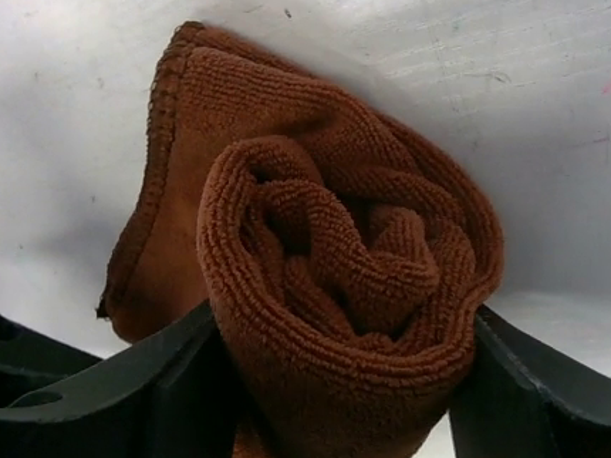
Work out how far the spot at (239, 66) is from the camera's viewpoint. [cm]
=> 13.9
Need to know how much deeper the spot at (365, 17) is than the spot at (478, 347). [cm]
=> 2.5
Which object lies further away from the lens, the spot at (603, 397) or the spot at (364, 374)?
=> spot at (364, 374)
